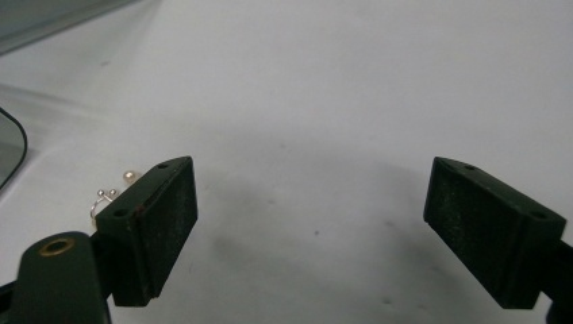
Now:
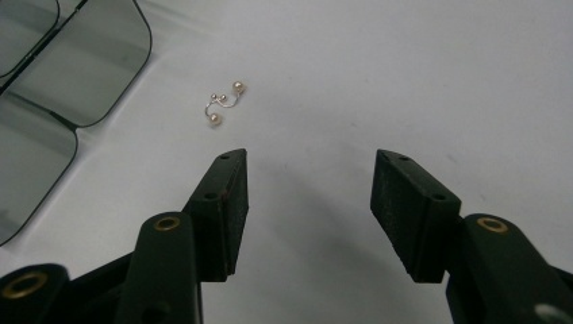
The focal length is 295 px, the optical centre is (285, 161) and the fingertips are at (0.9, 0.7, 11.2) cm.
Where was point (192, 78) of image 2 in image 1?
[78, 174]
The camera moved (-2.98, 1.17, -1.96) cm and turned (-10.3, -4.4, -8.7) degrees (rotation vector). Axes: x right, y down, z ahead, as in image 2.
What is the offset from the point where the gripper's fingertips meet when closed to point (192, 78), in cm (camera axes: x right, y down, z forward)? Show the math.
In image 1: (78, 174)
Lens distortion: small
Without the rotation = (78, 174) rotated by (10.3, 4.4, 8.7) degrees = (111, 93)
Parallax in x = 111 - 192 = -81 px
Pixels from centre = 111 - 285 = -174 px
Depth = (focal length * move right - pixels from centre * move ahead) / parallax = (295 * (-2.98) - (-174) * (-1.96)) / (-81) = (-879.1 - 341.04) / (-81) = -1220.14 / (-81) = 15.1 cm
Right of the camera = (x - centre x) * depth / focal length = (192 - 285) * 15.1 / 295 = -4.8 cm
Down from the camera = (y - centre y) * depth / focal length = (78 - 161) * 15.1 / 295 = -4.2 cm
From the fingertips = (right, down, depth) - fingertips = (-4.8, -4.2, 15.1) - (0.9, 0.7, 11.2) = (-5.7, -4.9, 3.9) cm
Between the fingers? no
